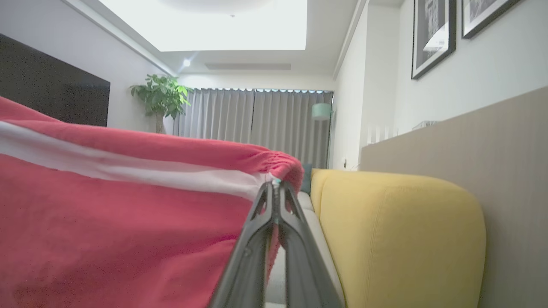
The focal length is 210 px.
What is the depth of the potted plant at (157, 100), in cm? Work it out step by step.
Physical size: about 66.4 cm
Edge pixels: (145, 110), (180, 84)
Size in the image = sqrt((180 - 145)^2 + (110 - 84)^2) = 44 px
Distance from the camera = focal length * physical size / size in the image = 210 * 66.4 / 44 = 316.9 cm
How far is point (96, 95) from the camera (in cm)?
244.2
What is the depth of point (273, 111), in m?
3.933
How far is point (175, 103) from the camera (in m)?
3.335
